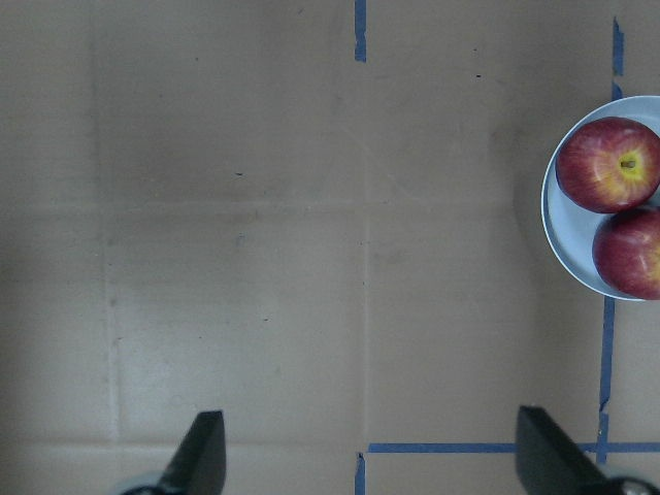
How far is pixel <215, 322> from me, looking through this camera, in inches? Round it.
Approximately 18 in
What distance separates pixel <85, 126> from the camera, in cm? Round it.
Approximately 45 cm
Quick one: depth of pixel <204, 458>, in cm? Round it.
Approximately 13 cm
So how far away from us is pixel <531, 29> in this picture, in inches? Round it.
Approximately 17 in
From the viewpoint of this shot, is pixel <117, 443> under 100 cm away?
Yes
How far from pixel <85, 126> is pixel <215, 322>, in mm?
Approximately 222 mm
